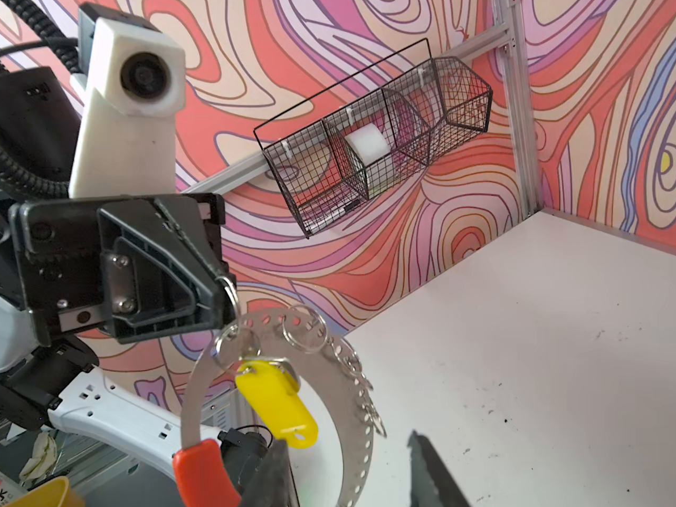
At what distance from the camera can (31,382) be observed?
39.0 cm

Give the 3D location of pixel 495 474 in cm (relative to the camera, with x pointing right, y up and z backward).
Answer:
(19.6, -25.7, -43.8)

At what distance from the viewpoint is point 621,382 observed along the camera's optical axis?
0.464m

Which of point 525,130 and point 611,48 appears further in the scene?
point 525,130

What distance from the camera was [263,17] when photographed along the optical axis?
0.581 meters

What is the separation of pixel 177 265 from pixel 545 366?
0.551 metres

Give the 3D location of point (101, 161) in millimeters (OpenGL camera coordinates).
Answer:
(-118, 43, -180)

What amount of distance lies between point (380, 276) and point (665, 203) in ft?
1.750

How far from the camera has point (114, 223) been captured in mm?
164

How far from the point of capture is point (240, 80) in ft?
1.968

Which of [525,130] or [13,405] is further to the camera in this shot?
[525,130]

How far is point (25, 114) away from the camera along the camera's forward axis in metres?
0.201

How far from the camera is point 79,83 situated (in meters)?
0.171

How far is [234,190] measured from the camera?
2.132ft

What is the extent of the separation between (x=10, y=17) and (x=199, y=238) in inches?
22.74

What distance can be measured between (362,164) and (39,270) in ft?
1.420

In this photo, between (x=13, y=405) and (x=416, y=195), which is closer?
(x=13, y=405)

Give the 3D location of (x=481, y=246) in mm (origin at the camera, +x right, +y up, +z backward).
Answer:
(360, 16, -891)

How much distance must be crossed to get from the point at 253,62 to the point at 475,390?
609mm

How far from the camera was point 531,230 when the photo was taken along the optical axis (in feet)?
2.586

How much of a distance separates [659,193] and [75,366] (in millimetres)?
925

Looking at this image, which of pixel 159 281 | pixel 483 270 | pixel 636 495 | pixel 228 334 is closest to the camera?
pixel 228 334

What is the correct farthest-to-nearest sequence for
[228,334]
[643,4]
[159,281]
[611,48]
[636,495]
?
[611,48], [643,4], [636,495], [159,281], [228,334]
